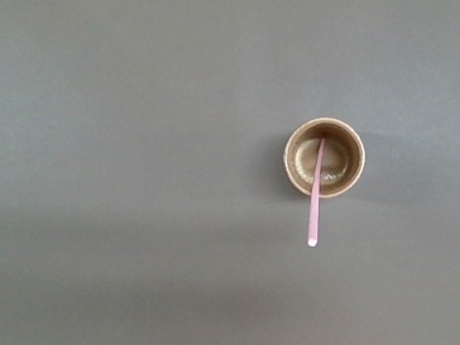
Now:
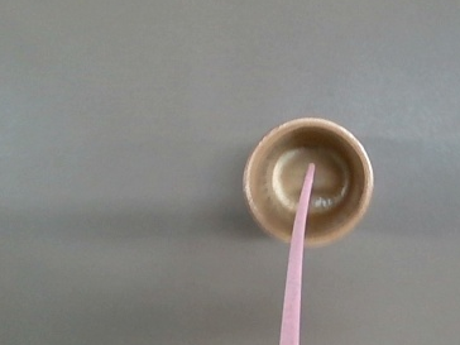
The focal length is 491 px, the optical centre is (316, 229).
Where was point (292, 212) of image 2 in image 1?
[308, 182]
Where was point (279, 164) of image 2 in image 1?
[300, 149]
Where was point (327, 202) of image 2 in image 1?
[333, 177]
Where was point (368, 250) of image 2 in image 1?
[360, 213]
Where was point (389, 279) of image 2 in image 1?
[375, 234]
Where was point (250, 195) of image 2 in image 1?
[287, 165]
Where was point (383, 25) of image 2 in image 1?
[376, 55]
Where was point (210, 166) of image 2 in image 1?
[251, 148]
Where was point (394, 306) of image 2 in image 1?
[377, 254]
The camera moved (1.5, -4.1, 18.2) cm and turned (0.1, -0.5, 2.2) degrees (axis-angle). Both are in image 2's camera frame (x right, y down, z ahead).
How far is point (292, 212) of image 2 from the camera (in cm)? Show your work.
In image 1: (308, 182)
Lens distortion: small
Without the rotation = (308, 182) rotated by (-0.1, 0.5, -2.2) degrees = (311, 183)
Disparity in y = 183 − 212 = -29 px
Pixels from centre = 183 − 229 = -46 px
Depth = (focal length × move down − pixels from centre × move ahead) / disparity = (491 × (-4.1) − (-46) × 18.2) / (-29) = (-2013.1 − (-837.2)) / (-29) = -1175.9 / (-29) = 40.5 cm
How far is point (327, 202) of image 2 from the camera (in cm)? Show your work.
In image 1: (333, 177)
Lens distortion: small
Without the rotation = (333, 177) rotated by (-0.1, 0.5, -2.2) degrees = (335, 177)
Disparity in y = 177 − 202 = -25 px
Pixels from centre = 177 − 229 = -52 px
Depth = (focal length × move down − pixels from centre × move ahead) / disparity = (491 × (-4.1) − (-52) × 18.2) / (-25) = (-2013.1 − (-946.4)) / (-25) = -1066.7 / (-25) = 42.7 cm
